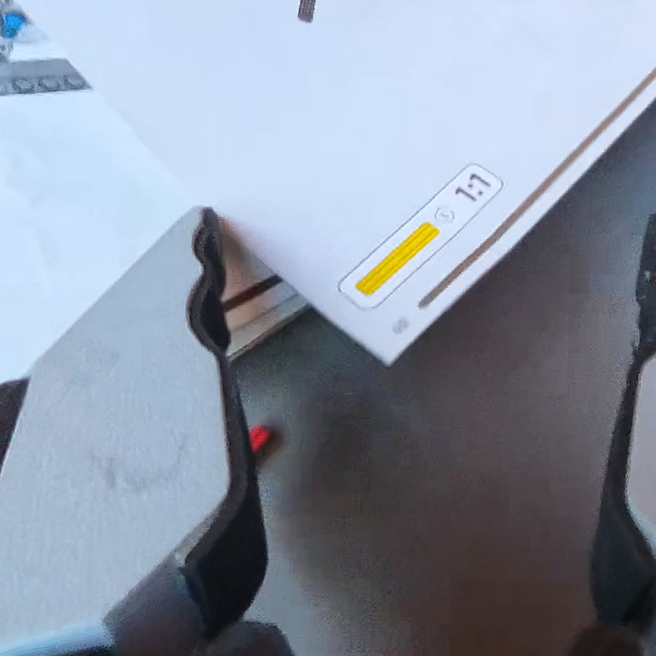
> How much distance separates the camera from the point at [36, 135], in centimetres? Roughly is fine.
roughly 15cm
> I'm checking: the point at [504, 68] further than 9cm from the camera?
yes
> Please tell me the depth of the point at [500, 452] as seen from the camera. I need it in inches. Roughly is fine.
roughly 7in
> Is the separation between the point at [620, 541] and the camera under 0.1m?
yes
